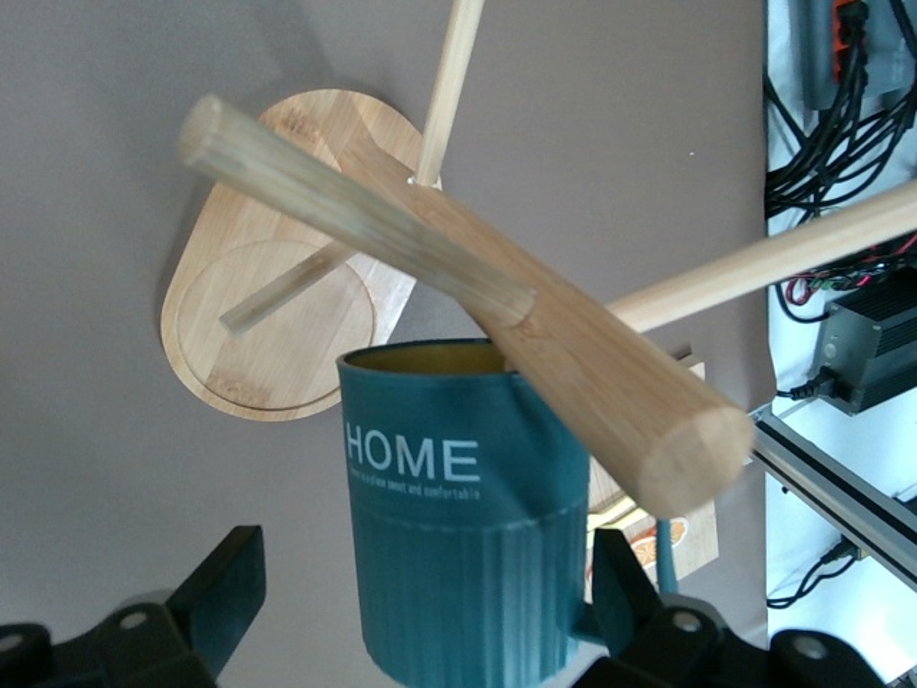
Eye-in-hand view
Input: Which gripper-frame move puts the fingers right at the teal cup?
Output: 1.2 cm to the right, 3.2 cm up, 2.0 cm back
